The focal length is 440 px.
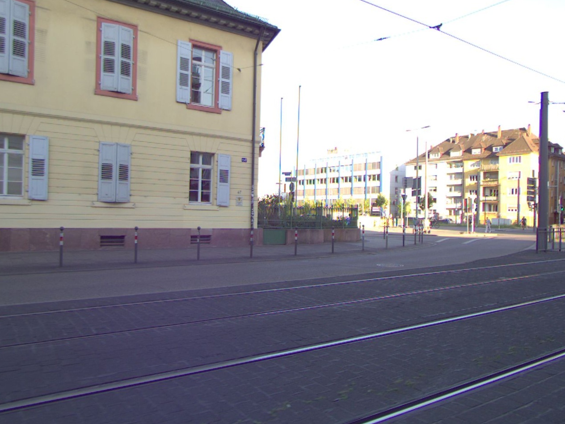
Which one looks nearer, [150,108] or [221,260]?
[221,260]

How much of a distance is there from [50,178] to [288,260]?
8277 millimetres

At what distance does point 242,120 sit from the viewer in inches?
726

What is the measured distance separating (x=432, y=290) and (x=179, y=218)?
10853mm

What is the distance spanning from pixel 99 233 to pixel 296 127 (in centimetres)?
1175

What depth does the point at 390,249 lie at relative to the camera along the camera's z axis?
18.3 m

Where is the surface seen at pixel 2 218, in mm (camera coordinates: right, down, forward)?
(-8889, 218, 13134)

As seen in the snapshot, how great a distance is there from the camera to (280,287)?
27.4ft

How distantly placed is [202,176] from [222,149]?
1391mm

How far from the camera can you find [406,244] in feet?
68.5

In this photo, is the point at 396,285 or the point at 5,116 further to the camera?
the point at 5,116

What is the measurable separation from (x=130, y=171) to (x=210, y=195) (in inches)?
134

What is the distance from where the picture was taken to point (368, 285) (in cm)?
881

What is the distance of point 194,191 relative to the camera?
20988mm

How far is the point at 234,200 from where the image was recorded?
1830 cm

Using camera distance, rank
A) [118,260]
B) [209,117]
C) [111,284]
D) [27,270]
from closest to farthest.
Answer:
1. [111,284]
2. [27,270]
3. [118,260]
4. [209,117]

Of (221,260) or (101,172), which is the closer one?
(221,260)

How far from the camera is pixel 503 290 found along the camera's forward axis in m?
8.47

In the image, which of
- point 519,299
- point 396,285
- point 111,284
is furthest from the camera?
point 396,285

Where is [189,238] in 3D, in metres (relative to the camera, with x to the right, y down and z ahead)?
(-3.72, 1.01, 17.18)

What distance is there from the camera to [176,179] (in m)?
16.7

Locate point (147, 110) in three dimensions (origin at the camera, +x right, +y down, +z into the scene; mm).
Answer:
(-5019, -3636, 15907)

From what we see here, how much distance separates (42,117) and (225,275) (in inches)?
345
